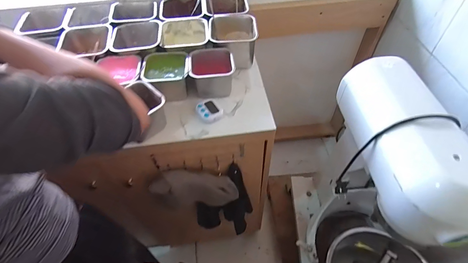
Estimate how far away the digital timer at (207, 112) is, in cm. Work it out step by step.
Edge pixels: (199, 102), (218, 120)
Real size ≈ 6.8 cm
Apparent size = √((218 - 199)² + (120 - 102)²) = 26 px
Focal length ≈ 270 px
Distance = focal length × real size / apparent size = 270 × 6.8 / 26 = 70.6 cm
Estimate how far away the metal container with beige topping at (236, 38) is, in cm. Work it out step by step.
Edge pixels: (237, 14), (237, 68)
Real size ≈ 16.8 cm
Apparent size = 68 - 14 = 54 px
Distance = focal length × real size / apparent size = 270 × 16.8 / 54 = 84.0 cm
